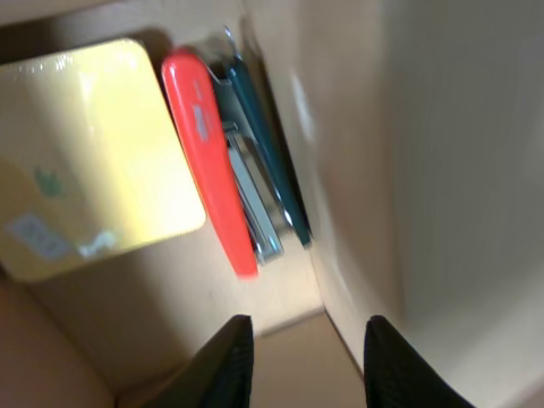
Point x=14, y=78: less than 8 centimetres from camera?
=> No.
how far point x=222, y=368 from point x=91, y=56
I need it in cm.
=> ~11.6 centimetres
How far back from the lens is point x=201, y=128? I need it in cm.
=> Point x=201, y=128 sits about 14.5 centimetres away.
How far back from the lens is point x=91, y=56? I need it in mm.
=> About 132 millimetres.
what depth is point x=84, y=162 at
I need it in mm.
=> Depth: 148 millimetres.
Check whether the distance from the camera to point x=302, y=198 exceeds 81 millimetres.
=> Yes.
